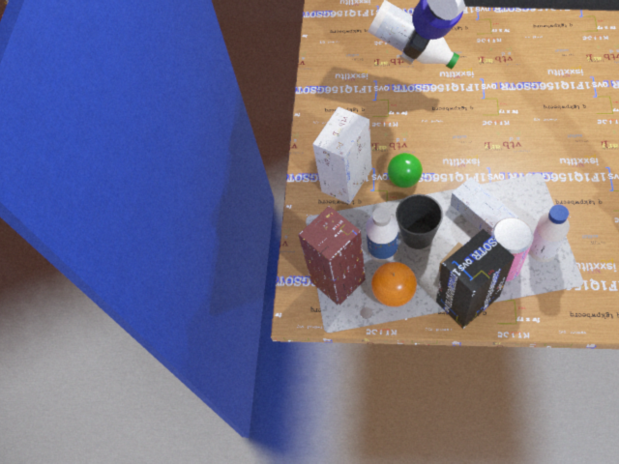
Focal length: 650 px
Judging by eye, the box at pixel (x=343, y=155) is forty-four inches from the camera.
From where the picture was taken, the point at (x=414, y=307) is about forty-four inches away.
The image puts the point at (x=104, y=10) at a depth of thirty-nine inches.
